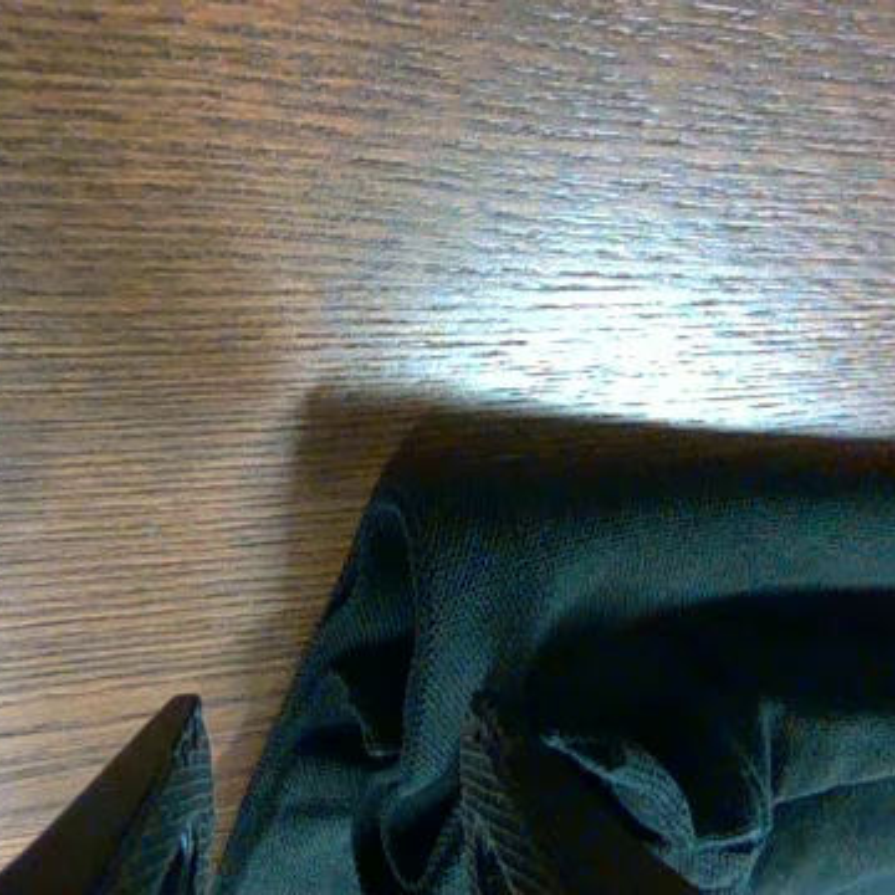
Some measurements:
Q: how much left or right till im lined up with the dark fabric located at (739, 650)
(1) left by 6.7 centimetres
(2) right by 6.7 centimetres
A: 2
